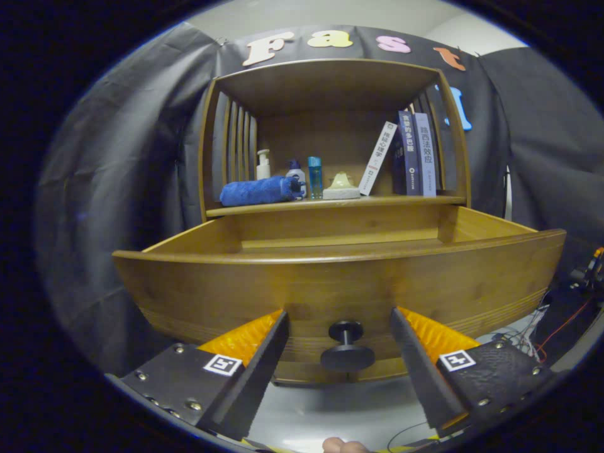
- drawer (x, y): 341,277
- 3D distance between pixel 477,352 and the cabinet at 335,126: 75.4 cm
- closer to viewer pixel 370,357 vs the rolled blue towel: pixel 370,357
